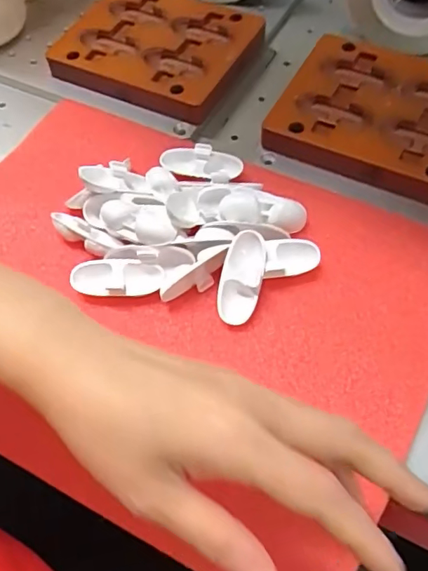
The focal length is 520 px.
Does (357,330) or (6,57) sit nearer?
(357,330)

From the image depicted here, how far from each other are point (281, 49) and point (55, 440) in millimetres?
385

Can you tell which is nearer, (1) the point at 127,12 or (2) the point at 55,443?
(2) the point at 55,443

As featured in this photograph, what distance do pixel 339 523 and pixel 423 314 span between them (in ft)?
0.594

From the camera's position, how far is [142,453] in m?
0.182

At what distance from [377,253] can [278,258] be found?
7.1 centimetres

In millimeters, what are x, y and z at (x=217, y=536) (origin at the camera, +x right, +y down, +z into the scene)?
(1, 93, 185)

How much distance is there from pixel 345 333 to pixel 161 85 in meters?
0.246

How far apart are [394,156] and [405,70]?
0.305 feet

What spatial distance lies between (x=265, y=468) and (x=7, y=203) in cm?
30.3

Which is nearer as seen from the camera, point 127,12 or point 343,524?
point 343,524

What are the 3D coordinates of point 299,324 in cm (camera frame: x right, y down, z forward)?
(5.3, 2.5, 32.5)

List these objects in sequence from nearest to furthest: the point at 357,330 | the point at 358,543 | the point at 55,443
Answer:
1. the point at 358,543
2. the point at 55,443
3. the point at 357,330

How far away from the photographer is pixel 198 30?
46.8cm

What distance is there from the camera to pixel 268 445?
179 mm

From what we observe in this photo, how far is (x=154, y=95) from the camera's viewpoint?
0.423 meters

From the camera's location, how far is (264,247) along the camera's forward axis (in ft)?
1.090

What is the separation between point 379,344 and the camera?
31.5 cm

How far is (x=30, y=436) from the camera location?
0.971ft

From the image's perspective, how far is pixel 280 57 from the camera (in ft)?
1.572

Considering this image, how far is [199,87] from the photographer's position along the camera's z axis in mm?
421

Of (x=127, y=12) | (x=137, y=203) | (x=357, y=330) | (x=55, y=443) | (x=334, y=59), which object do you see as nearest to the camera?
(x=55, y=443)

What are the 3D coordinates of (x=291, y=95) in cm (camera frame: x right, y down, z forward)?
(5.9, -14.3, 41.4)
